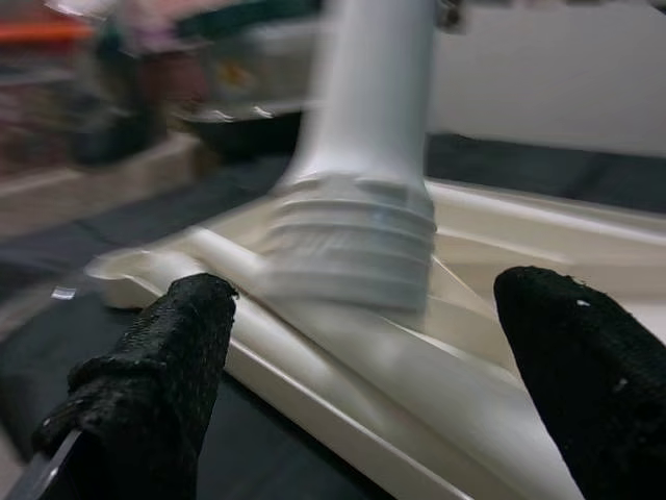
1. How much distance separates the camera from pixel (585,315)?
7 centimeters.
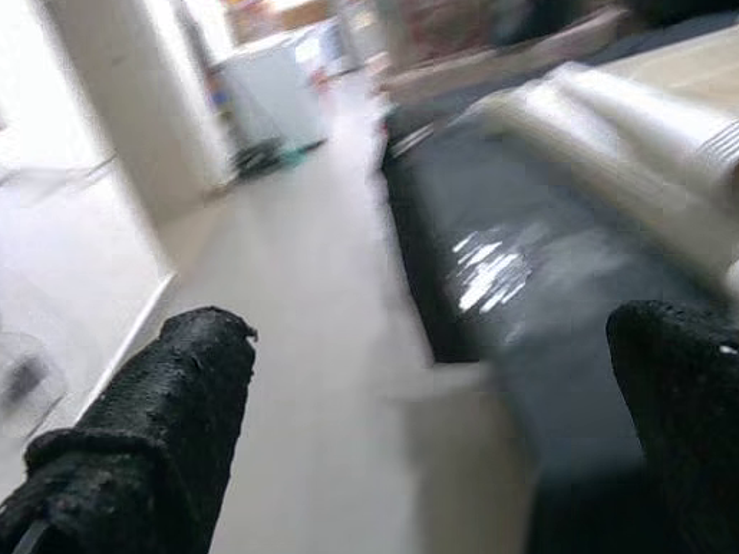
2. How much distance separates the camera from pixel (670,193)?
36 centimeters.
